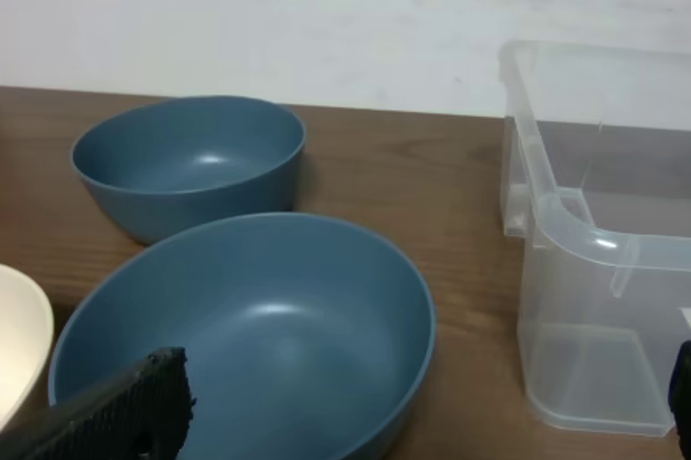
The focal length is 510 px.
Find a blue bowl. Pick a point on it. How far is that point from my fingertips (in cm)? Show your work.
Where the fingertips would meet: at (415, 370), depth ≈ 9.5 cm
Blue bowl: at (187, 162), depth ≈ 46.1 cm
Forward = object depth - fingertip depth = 46.1 - 9.5 = 36.6 cm
Right of the fingertips ≈ -21.3 cm
Down from the fingertips ≈ -6.1 cm
Distance = √(forward² + right² + down²) = √(36.6² + (-21.3)² + (-6.1)²) = 42.8 cm
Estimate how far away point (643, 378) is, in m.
0.238
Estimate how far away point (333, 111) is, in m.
0.608
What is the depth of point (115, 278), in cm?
25.5
